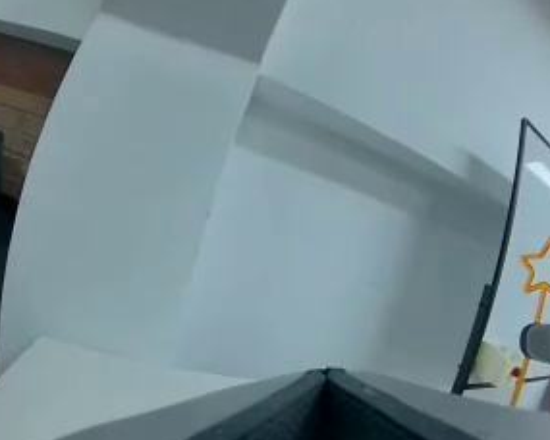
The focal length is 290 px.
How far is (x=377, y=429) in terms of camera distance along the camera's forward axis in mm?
70

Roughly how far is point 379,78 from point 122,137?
2.236 ft

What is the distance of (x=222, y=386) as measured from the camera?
1.922 ft

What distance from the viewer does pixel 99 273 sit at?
568 millimetres

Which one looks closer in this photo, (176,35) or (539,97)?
(176,35)

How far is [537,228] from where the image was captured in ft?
2.454

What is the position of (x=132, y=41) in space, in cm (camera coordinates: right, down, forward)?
(-32.4, -39.2, 57.3)

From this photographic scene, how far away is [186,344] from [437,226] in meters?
0.952

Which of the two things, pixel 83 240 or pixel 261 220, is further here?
pixel 261 220

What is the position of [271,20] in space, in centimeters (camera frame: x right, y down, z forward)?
(-1.9, -43.1, 56.7)

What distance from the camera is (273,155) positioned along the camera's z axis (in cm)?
83.5

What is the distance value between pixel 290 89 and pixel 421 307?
88.8 centimetres

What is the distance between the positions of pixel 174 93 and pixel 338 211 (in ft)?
1.847

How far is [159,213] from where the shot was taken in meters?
0.597

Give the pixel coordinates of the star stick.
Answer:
(547, 269)

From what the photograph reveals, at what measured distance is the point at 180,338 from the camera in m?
0.776

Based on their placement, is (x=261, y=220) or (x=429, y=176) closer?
(x=261, y=220)

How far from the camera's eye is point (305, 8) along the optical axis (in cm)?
70.0
